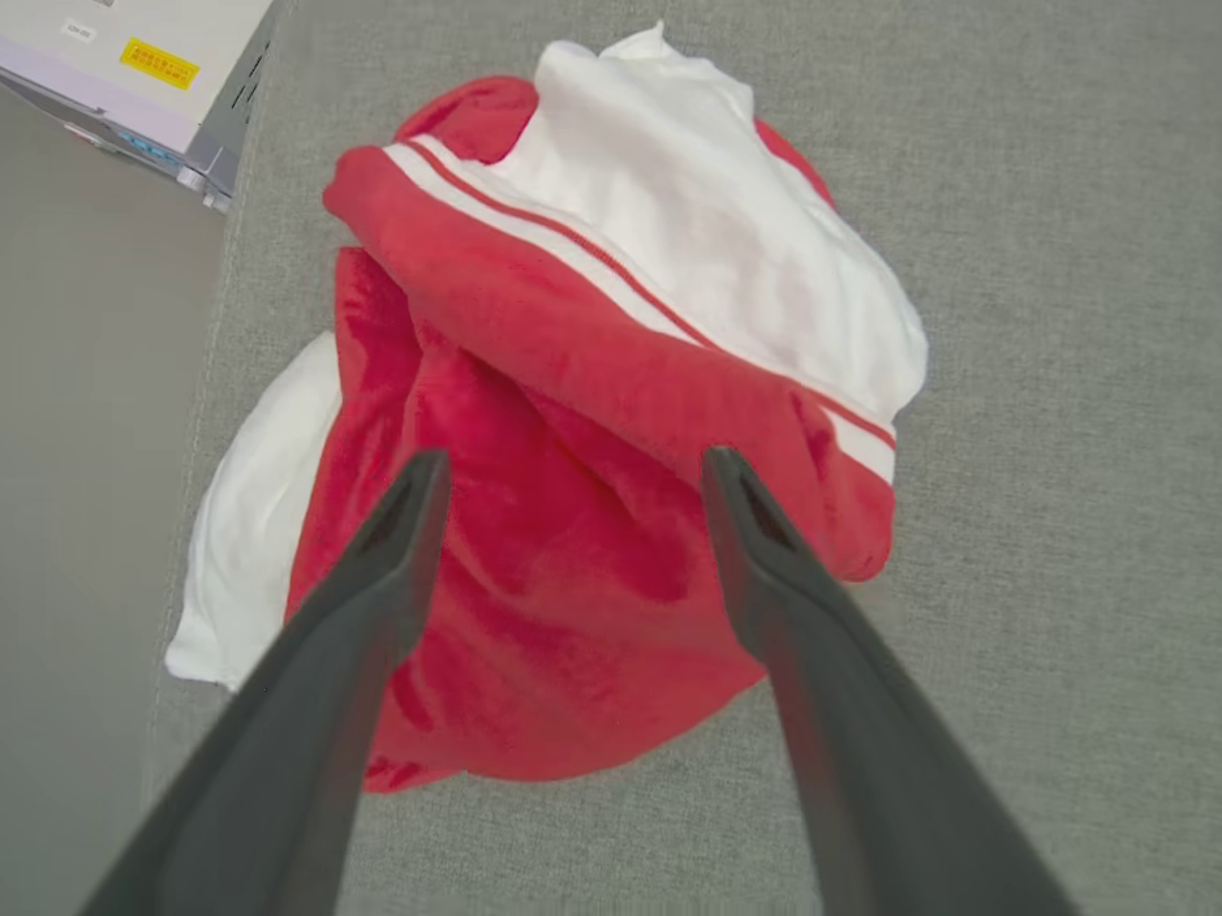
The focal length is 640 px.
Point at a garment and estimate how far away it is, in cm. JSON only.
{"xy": [553, 553], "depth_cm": 13.1}
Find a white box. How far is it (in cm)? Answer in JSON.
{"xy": [107, 43], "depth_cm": 45.0}
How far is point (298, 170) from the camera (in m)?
0.24
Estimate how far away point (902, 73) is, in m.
0.20
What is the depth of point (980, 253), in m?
0.19
